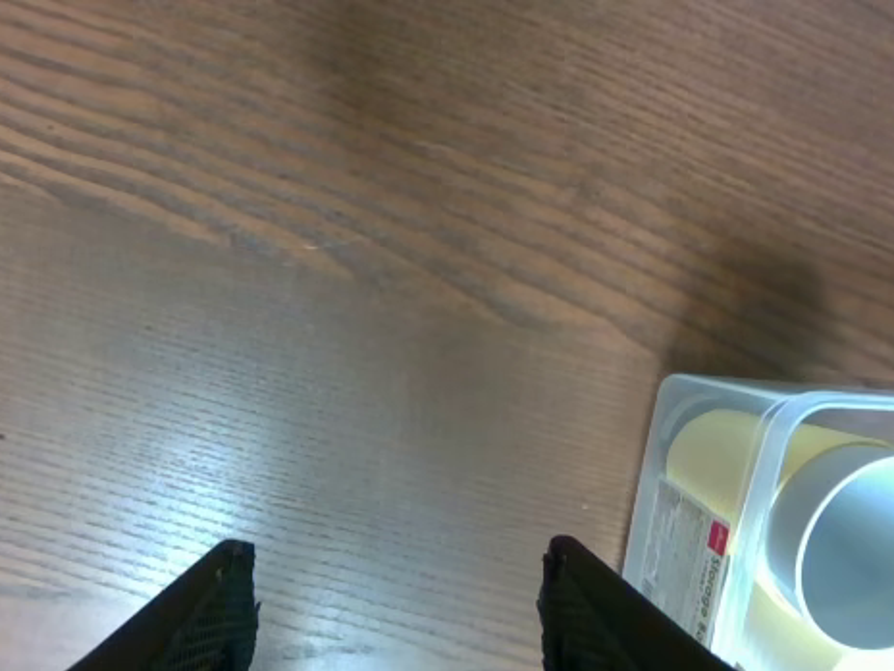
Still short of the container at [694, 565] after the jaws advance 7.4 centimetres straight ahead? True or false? True
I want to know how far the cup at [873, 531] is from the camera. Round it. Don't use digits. Twenty-four centimetres
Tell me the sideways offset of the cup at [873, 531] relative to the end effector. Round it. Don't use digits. Nineteen centimetres to the right
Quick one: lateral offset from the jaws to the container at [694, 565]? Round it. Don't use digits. Thirteen centimetres to the right
